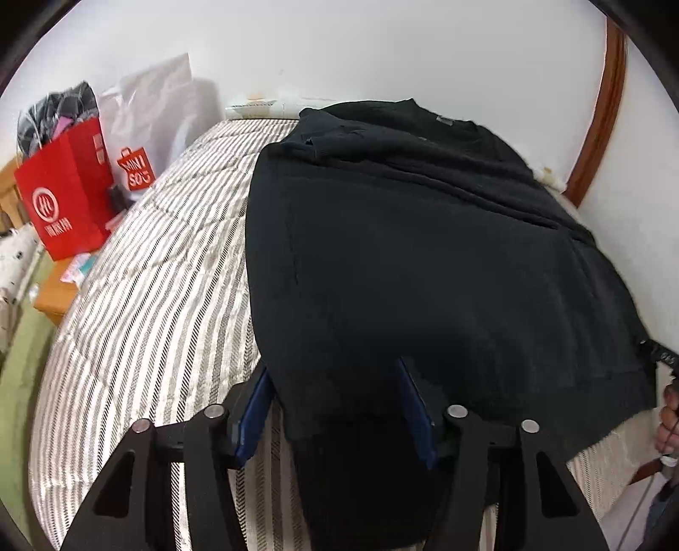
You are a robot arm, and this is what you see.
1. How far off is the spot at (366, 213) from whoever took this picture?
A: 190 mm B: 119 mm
A
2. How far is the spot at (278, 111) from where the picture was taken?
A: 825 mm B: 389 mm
B
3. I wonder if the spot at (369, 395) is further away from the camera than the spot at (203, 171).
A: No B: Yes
A
